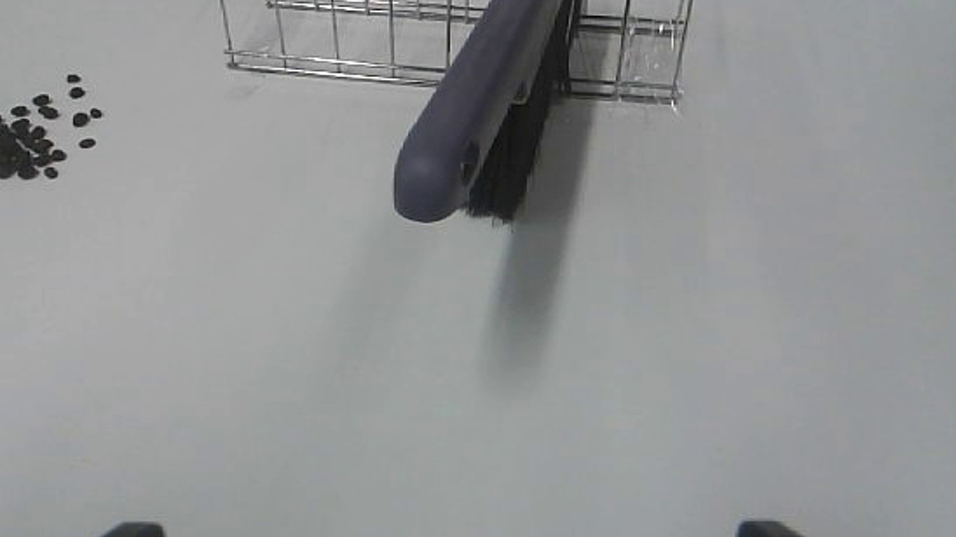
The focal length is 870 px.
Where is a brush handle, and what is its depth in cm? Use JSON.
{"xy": [440, 159], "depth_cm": 32.7}
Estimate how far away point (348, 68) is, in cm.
58.9
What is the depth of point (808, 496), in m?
0.388
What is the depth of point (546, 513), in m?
0.383
